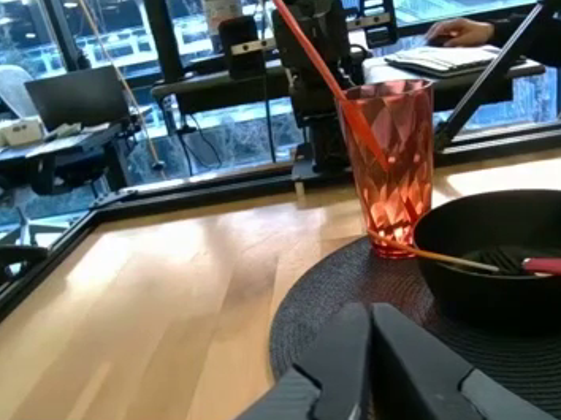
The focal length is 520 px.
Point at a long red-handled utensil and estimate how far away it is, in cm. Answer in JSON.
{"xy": [354, 118], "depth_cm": 46.7}
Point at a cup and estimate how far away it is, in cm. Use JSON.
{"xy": [392, 103], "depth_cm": 45.5}
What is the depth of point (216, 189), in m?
0.811
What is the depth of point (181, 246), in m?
0.670
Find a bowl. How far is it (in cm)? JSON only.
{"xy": [519, 224], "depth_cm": 47.4}
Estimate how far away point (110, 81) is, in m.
2.225
